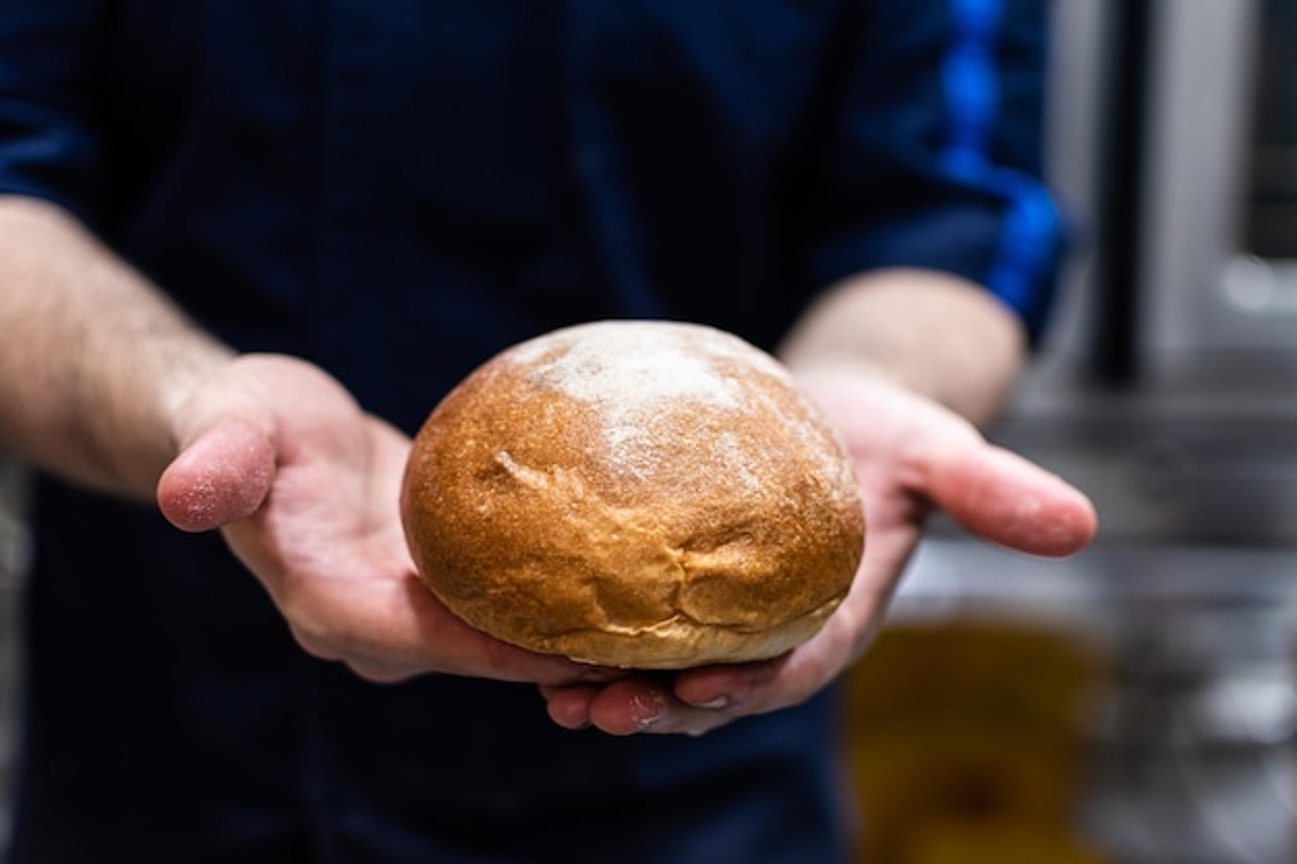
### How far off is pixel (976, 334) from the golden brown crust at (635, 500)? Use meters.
approximately 0.254 meters

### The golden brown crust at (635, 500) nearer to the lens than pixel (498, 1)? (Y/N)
Y

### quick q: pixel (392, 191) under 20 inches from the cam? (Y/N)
N

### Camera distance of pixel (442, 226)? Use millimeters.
approximately 791 millimeters

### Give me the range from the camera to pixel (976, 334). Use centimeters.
approximately 82.2 centimeters

